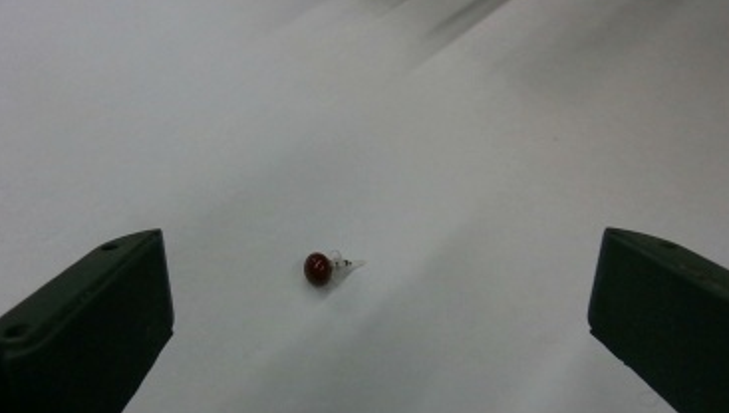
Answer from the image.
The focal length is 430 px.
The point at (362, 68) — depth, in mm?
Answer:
204
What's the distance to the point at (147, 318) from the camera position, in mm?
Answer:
75
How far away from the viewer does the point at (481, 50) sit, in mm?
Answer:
211
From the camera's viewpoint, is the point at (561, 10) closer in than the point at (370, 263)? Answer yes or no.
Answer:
No
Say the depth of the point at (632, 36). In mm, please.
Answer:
216
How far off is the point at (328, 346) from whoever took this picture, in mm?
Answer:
137
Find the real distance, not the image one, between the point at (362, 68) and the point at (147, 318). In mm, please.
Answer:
159
